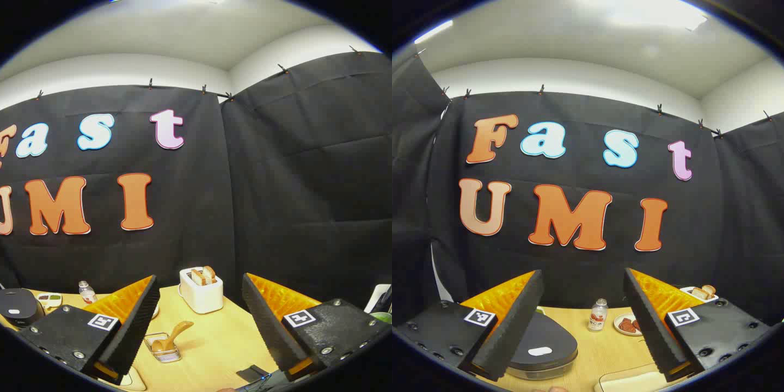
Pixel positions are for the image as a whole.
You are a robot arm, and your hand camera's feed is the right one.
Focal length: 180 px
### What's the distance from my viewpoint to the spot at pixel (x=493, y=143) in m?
0.787

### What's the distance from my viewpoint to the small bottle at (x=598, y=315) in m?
0.520

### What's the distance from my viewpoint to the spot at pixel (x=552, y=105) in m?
0.839

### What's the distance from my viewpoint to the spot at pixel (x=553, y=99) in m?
0.845

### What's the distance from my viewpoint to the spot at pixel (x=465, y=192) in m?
0.747

